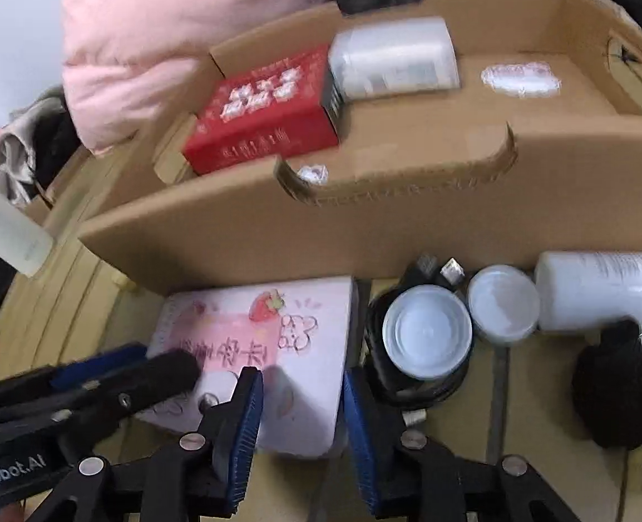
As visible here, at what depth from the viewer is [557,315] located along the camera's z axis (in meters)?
0.091

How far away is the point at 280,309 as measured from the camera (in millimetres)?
140

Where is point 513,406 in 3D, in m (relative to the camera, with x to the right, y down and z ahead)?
(0.067, 0.048, 0.097)

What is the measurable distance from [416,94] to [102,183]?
36.3 centimetres

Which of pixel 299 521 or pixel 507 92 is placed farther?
pixel 507 92

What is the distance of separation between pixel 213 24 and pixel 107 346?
298 millimetres

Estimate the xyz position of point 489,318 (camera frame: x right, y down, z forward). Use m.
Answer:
(0.060, 0.019, 0.109)

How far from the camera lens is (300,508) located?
0.100 meters

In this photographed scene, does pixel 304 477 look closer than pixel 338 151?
Yes

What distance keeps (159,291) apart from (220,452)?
13.0 centimetres

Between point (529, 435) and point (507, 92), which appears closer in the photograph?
point (529, 435)

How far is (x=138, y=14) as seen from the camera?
24.4cm

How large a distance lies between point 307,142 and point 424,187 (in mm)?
120

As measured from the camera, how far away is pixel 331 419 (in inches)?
4.11

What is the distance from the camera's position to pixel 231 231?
124mm

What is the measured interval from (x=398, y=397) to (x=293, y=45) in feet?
0.841

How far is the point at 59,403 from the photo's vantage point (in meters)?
0.078

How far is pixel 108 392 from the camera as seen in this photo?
0.094 metres

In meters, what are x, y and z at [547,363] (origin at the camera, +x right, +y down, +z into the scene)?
(0.083, 0.035, 0.100)

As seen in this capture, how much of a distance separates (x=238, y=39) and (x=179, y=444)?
28.3 centimetres

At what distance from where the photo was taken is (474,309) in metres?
0.113

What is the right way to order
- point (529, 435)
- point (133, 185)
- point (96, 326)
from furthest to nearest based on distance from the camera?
point (96, 326) → point (133, 185) → point (529, 435)

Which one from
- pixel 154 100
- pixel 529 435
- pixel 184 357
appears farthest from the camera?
pixel 154 100
